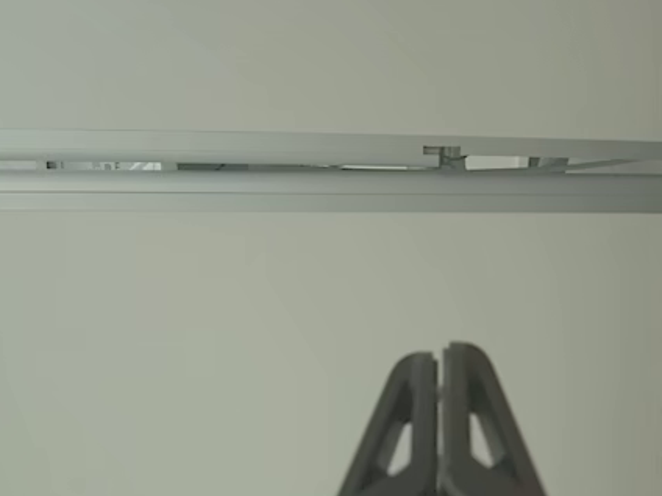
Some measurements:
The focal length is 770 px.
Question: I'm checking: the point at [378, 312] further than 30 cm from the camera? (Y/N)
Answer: Y.

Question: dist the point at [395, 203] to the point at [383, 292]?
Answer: 9.2 cm.

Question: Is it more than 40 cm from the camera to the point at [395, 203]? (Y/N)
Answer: Y.

